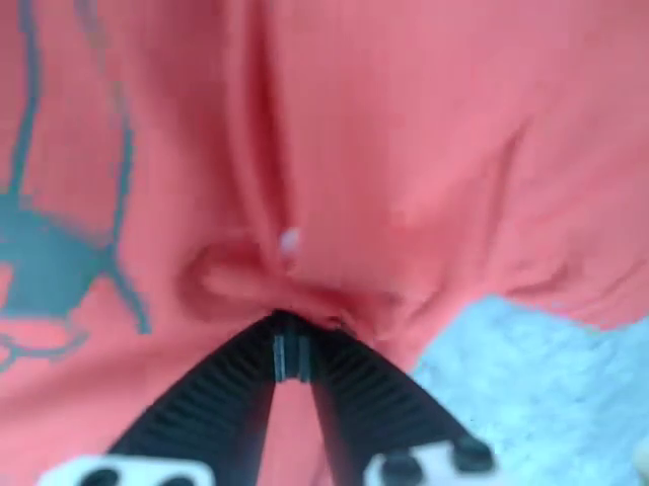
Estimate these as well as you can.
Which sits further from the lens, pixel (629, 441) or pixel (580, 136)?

pixel (629, 441)

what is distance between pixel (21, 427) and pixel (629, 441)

0.193 metres

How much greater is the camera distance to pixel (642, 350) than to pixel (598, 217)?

0.020 metres

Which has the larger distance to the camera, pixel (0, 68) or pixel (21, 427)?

pixel (21, 427)

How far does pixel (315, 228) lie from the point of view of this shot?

0.115 metres

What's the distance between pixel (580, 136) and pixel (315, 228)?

0.065 metres

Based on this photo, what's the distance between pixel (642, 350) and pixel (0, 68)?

0.175 metres

